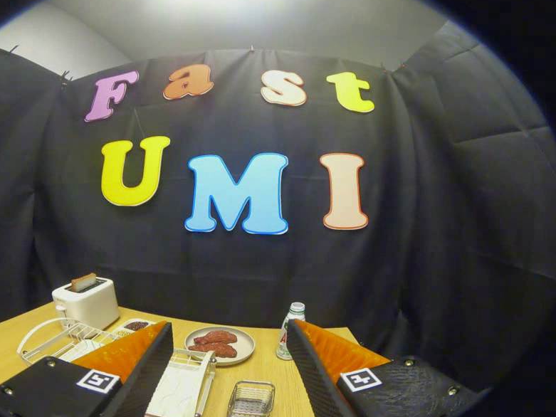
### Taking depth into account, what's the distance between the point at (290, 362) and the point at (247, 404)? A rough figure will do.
9 in

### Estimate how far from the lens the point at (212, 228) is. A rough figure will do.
30 in

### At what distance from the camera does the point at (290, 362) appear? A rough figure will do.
20 in

